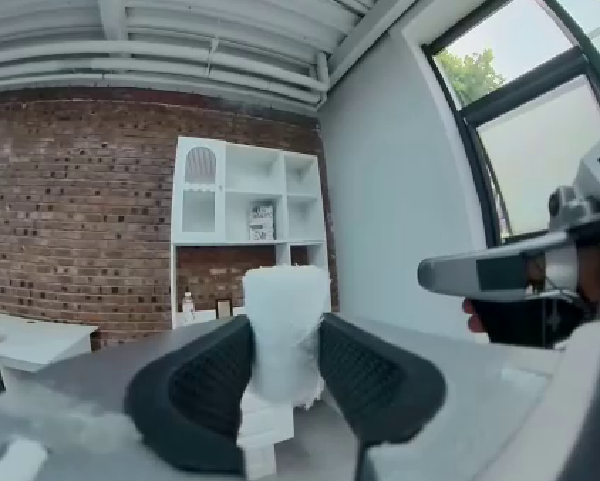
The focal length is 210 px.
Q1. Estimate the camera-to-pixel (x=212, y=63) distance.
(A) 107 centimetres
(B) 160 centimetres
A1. A

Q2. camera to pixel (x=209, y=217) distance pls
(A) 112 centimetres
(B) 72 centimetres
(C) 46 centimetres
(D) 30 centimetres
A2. A

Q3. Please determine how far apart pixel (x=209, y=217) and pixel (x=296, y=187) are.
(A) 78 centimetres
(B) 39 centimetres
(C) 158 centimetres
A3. A

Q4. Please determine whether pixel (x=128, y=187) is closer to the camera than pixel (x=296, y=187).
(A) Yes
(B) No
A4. A

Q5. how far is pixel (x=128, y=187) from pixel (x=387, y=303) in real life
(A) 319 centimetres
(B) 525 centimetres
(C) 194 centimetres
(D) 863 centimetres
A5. C

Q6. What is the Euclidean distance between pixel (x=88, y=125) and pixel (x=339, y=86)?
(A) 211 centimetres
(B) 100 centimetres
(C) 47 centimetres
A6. A

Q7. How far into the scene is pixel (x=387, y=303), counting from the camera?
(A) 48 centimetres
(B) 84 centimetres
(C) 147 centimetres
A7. C

